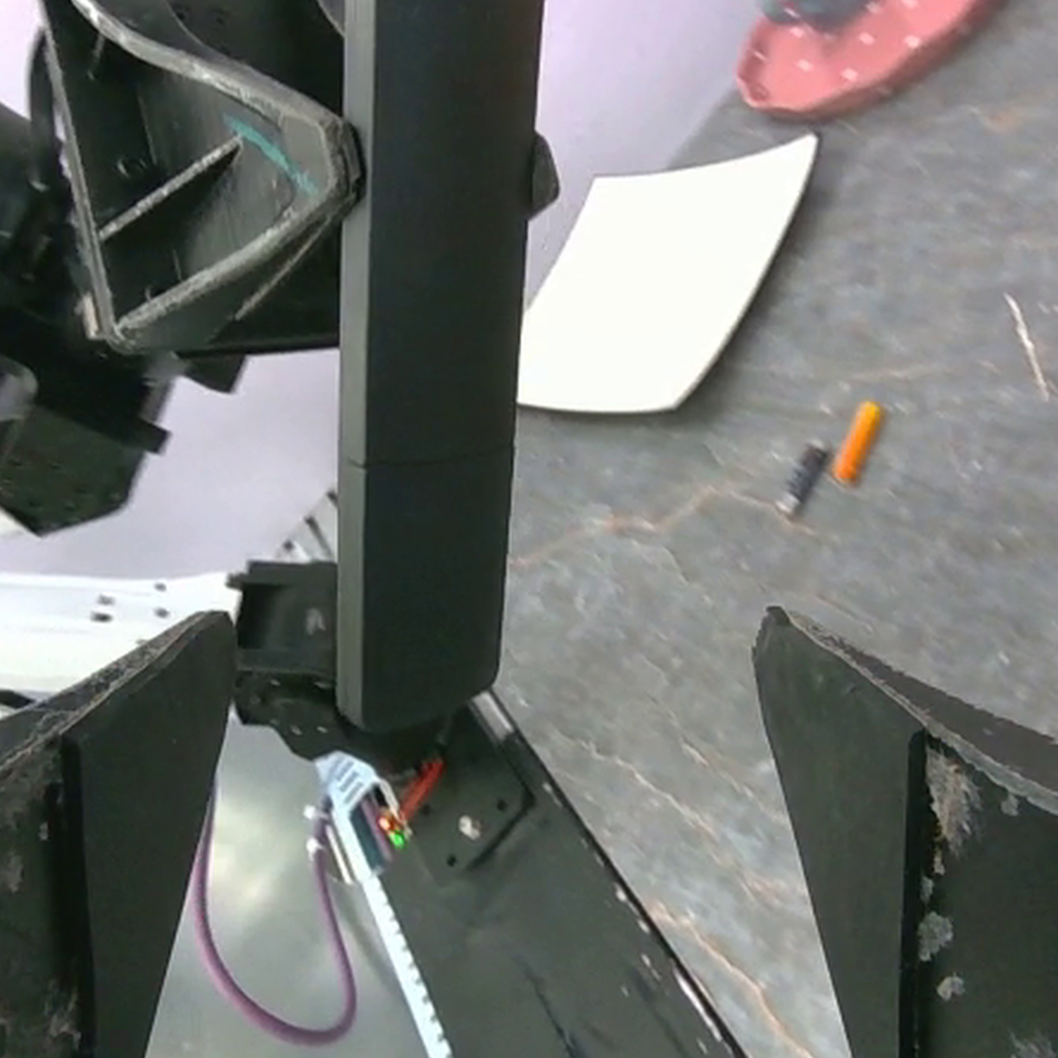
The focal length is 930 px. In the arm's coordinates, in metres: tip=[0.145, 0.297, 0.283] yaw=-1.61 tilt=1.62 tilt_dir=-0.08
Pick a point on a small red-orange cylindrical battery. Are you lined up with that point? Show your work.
Small red-orange cylindrical battery: pixel (854, 450)
Going straight down, the gripper lands at: (1024, 1000)
Offset right in the image ≈ 0.015 m, ignoring height (the point only appears left of the landing spot because of the viewpoint)
Offset up in the image ≈ 0.246 m
Image right, in the arm's axes = (cos(yaw), sin(yaw)) = (cos(-1.61), sin(-1.61)) = (-0.039, -0.999)
Image up, in the arm's axes = (-sin(yaw), cos(yaw)) = (0.999, -0.039)
Move = offset right × image right + offset up × image up = 0.015 × (-0.039, -0.999) + 0.246 × (0.999, -0.039) = (0.245, -0.025) m
New position = tip + move = (0.145, 0.297) + (0.245, -0.025) = (0.390, 0.272) m
Length of the move = √(0.245² + (-0.025)²) = 0.246 m
Lined up (within 0.02 m)? 0.246 ≥ 0.02, so no
